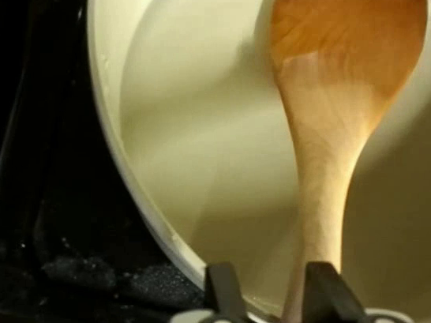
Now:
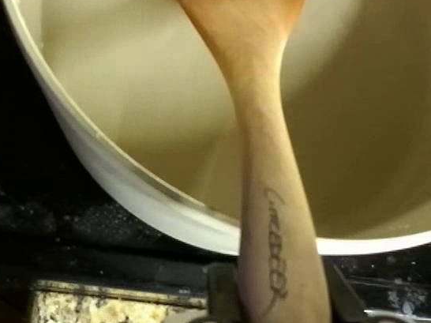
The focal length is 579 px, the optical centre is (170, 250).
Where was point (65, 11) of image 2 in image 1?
[150, 78]
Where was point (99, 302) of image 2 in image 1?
out of view
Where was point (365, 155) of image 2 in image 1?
[429, 241]
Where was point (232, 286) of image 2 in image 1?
moved
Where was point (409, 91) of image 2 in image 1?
out of view
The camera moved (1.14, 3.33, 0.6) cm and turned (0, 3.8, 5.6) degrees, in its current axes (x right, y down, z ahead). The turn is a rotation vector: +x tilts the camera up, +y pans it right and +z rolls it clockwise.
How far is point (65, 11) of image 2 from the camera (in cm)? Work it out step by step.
In image 1: (150, 78)
Lens distortion: small
With the camera's turn undone = (150, 78) rotated by (0, -3.8, -5.6) degrees = (95, 82)
Parallax in y = 82 - 11 = 71 px
Pixels from centre = 82 - 250 = -168 px
Depth = (focal length * move down - pixels from centre * move ahead) / parallax = (579 * 3.33 - (-168) * 0.6) / 71 = (1928.07 - (-100.8)) / 71 = 2028.87 / 71 = 28.6 cm
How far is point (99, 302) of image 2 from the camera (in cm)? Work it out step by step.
In image 1: out of view, so can't triangulate
Estimated depth: about 34.9 cm
